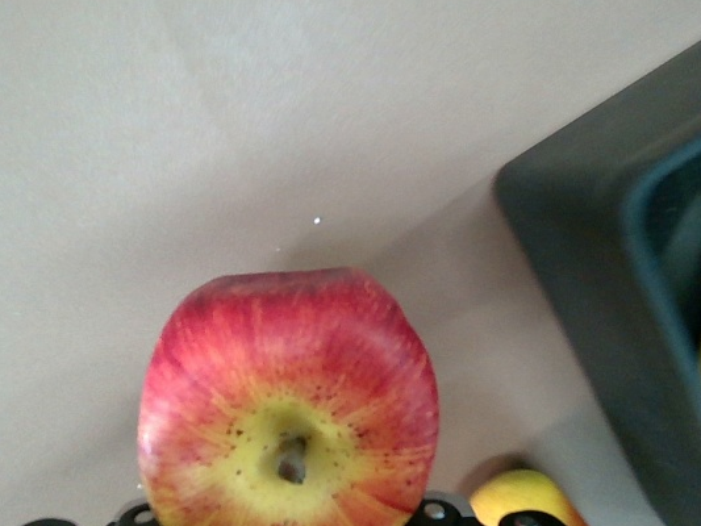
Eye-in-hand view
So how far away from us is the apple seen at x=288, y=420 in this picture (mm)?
98 mm
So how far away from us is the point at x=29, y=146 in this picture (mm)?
189 mm
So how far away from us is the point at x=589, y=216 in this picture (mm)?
138 mm
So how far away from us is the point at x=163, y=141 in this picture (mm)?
197 mm
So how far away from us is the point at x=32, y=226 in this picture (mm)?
195 mm
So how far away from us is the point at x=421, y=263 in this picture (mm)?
223 mm
